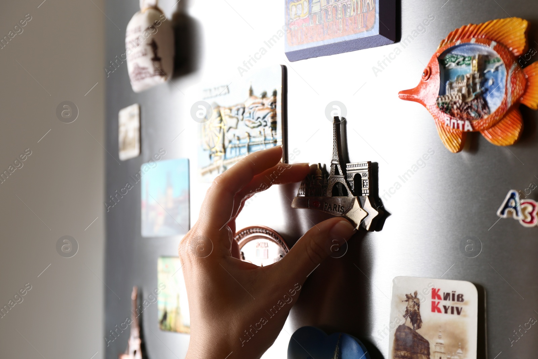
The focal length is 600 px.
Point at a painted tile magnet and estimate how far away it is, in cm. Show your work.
Position in the image: (242, 120)
Endpoints: (200, 176), (285, 66)
Span in the image = sqrt((285 - 200)^2 + (176 - 66)^2) = 139 px
Actual span ≈ 8.2 cm
Depth = focal length * actual span / span in the image = 600 * 8.2 / 139 = 35.4 cm
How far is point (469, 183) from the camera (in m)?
0.28
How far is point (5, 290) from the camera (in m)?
0.42
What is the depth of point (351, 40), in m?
0.30
